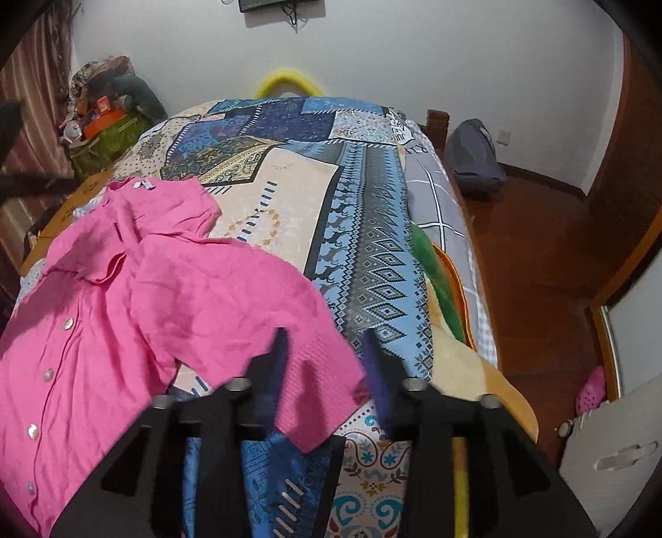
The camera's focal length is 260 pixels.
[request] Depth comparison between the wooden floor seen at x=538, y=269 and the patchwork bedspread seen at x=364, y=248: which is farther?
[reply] The wooden floor.
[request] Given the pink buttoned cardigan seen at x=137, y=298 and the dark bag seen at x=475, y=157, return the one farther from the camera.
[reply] The dark bag.
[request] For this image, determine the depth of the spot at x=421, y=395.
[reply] 0.070 meters.
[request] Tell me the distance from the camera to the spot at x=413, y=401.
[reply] 0.070 meters.
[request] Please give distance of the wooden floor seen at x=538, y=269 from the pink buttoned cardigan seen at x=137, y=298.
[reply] 1.320 meters.
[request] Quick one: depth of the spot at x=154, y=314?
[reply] 0.162 meters.
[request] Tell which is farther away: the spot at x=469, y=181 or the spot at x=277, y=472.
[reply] The spot at x=469, y=181.
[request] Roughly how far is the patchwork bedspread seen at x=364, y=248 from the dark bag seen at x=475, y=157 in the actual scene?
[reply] 1.163 meters.
